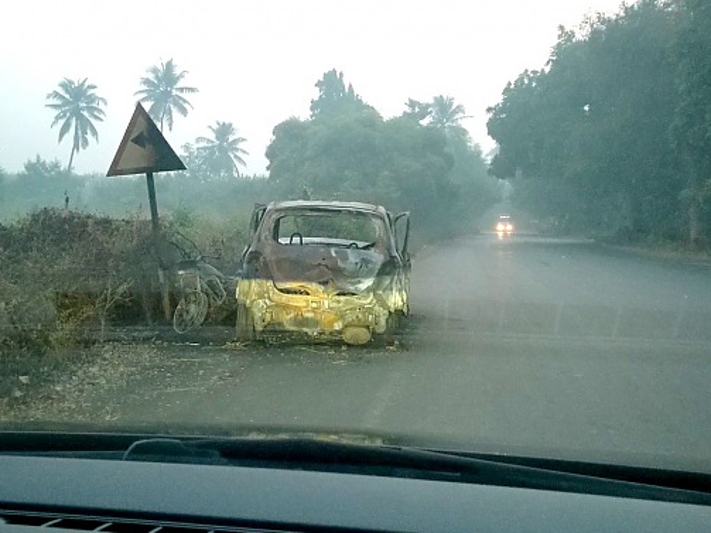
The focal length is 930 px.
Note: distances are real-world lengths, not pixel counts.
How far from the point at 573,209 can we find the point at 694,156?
1198 inches

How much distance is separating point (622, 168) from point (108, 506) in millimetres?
39899

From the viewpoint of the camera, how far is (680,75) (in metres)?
30.5

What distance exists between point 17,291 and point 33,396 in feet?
6.26

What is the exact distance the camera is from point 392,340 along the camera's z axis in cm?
1090

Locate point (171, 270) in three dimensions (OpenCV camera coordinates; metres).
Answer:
(-2.40, 0.06, 11.99)

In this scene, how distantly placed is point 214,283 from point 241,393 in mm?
4460

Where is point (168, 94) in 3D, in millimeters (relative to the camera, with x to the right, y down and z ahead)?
(-6963, -6435, 34216)

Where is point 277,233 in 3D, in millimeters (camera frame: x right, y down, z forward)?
(-995, -415, 11782)

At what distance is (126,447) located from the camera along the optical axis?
12.4ft

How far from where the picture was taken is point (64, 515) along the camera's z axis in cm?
287

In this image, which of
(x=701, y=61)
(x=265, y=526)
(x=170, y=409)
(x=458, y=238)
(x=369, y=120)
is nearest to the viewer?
(x=265, y=526)

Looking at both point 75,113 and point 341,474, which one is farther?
point 75,113

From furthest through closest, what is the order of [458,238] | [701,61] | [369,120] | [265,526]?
[458,238]
[369,120]
[701,61]
[265,526]

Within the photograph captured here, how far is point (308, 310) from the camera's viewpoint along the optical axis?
32.9 feet

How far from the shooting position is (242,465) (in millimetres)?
3472

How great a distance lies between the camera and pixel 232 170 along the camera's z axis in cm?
4532

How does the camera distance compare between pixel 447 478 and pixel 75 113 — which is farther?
pixel 75 113

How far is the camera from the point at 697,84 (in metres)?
28.1

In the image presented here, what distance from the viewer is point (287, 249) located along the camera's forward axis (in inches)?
408

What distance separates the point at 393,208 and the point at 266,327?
105ft

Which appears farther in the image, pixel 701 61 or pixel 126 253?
pixel 701 61

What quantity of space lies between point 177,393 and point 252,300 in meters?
2.40
